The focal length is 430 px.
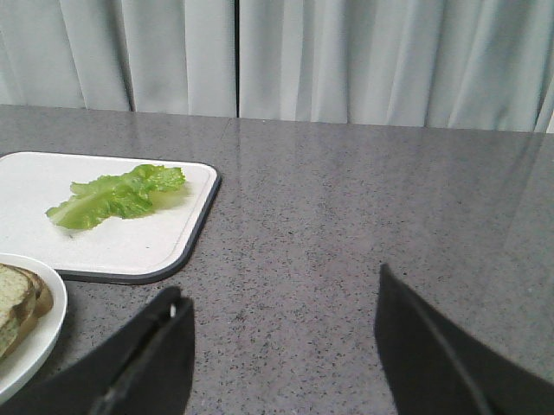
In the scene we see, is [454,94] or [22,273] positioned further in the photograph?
[454,94]

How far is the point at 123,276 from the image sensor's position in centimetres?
39.3

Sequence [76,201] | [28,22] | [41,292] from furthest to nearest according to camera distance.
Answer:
[28,22] → [76,201] → [41,292]

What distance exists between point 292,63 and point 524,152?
0.409 meters

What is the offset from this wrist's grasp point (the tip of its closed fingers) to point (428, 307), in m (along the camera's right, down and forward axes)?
(0.031, -0.007, -0.021)

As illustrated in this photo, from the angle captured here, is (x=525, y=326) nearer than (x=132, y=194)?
Yes

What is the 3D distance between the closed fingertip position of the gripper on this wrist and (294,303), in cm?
27.1

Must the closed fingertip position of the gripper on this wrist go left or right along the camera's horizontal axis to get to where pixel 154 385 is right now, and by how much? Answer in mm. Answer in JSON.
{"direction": "left", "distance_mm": 27}

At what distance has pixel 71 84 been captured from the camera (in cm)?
78.5

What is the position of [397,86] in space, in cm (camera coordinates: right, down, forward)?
(21.5, -19.5, 74.7)

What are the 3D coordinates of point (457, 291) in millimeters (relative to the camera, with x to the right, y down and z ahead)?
(171, 88, 400)

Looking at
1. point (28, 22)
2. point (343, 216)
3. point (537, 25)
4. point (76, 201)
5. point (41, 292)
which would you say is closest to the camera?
point (41, 292)

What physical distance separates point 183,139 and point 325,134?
240 mm

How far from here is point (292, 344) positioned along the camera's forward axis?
0.340 metres

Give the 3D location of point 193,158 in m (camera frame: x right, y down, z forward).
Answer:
(-0.121, -0.058, 0.635)

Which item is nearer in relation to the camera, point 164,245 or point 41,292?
point 41,292

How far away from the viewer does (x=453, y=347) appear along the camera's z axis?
0.079 m

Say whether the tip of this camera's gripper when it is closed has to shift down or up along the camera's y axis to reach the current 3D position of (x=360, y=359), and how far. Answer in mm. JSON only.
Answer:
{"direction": "down", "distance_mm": 93}

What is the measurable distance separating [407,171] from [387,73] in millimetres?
218

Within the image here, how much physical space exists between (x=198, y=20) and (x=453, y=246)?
0.532m

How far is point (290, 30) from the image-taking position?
71.6 centimetres

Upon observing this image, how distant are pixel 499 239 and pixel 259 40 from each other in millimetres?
485

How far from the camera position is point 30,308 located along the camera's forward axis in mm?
335

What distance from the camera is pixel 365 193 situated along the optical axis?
55.9cm

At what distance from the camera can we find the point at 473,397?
0.064m

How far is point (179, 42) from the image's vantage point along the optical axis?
0.752 m

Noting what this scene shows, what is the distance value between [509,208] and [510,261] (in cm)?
11.8
